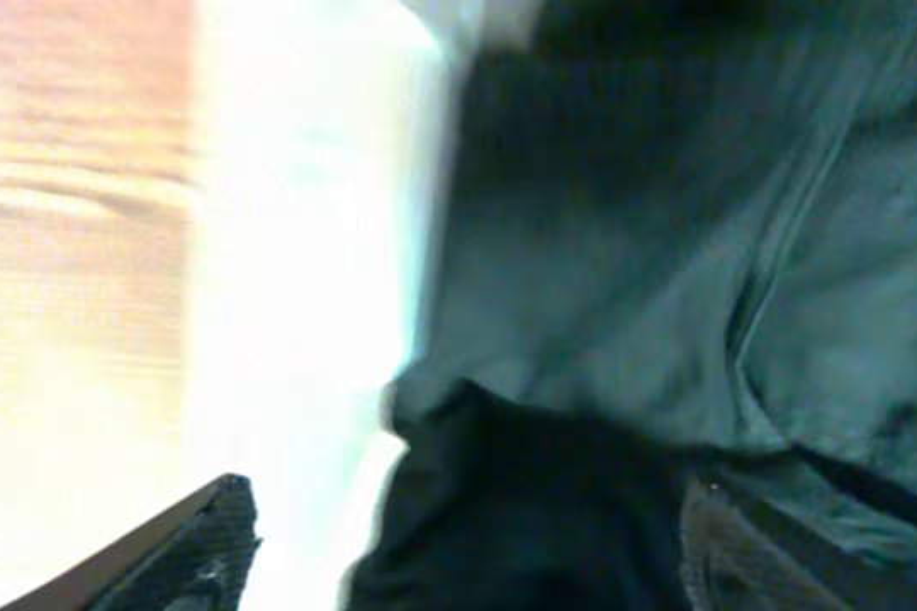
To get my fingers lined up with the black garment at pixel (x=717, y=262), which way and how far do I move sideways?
For the black garment at pixel (x=717, y=262): 0.105 m right.
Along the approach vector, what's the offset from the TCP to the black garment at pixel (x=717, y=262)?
Looks like 0.135 m.
